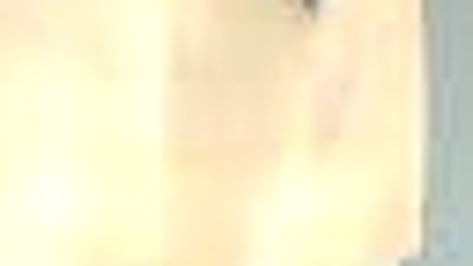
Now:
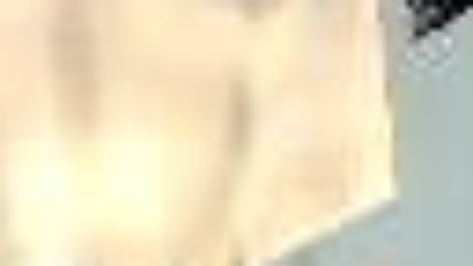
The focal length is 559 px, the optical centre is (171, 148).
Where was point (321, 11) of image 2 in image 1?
[373, 60]
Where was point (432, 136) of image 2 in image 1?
[456, 188]
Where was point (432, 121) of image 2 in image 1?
[458, 173]
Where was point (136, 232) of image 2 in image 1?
out of view
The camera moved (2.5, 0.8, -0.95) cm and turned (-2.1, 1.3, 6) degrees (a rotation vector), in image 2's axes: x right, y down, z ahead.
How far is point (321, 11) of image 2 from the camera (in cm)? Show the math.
Match in image 1: (373, 60)
Lens distortion: too large to triangulate
Estimated depth ≈ 59.6 cm
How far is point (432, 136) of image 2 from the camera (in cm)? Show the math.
Match in image 1: (456, 188)
Lens distortion: too large to triangulate
Estimated depth ≈ 110.6 cm
